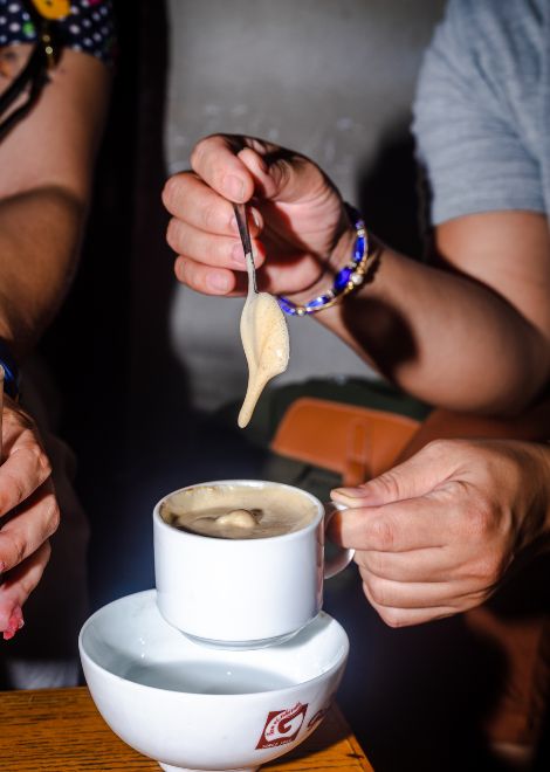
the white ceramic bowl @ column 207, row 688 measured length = 9.6 centimeters.
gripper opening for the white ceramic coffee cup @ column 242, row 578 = 7.8 centimeters.
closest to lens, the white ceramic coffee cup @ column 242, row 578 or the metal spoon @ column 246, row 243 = The white ceramic coffee cup.
